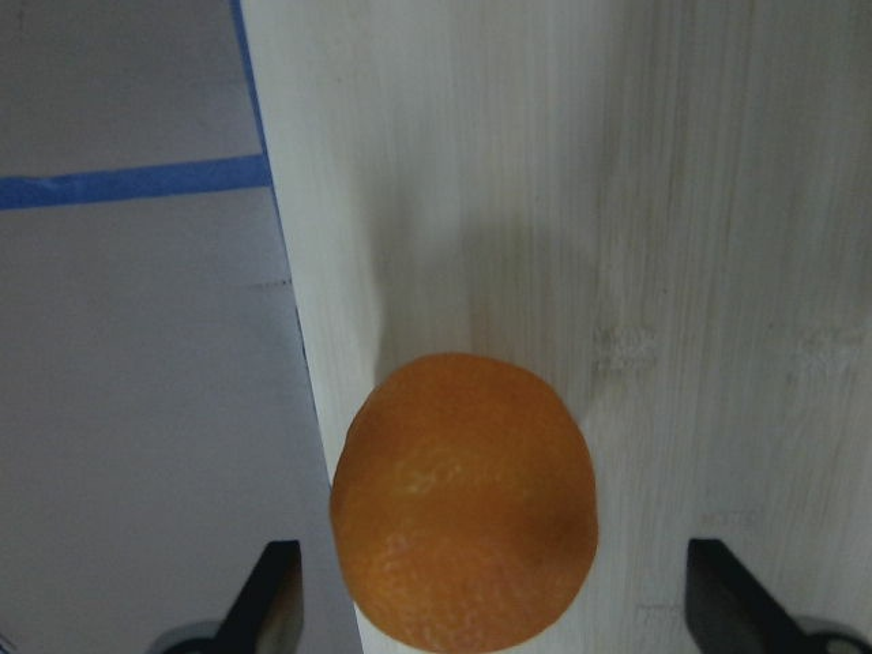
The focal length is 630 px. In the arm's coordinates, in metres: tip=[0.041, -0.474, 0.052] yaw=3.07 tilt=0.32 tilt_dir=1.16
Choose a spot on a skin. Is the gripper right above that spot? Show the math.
Skin: pixel (491, 620)
Spot straight below the gripper: (488, 556)
Error right in the image ≈ 0.001 m
Error up in the image ≈ -0.005 m
Image right, in the arm's axes = (cos(yaw), sin(yaw)) = (cos(3.07), sin(3.07)) = (-0.997, 0.072)
Image up, in the arm's axes = (-sin(yaw), cos(yaw)) = (-0.072, -0.997)
Move = error right × image right + error up × image up = 0.001 × (-0.997, 0.072) + (-0.005) × (-0.072, -0.997) = (-0.001, 0.005) m
Target = tip + move = (0.041, -0.474) + (-0.001, 0.005) = (0.040, -0.469) m
Length of the move = √((-0.001)² + 0.005²) = 0.005 m
Lined up (within 0.02 m)? 0.005 < 0.02, so yes
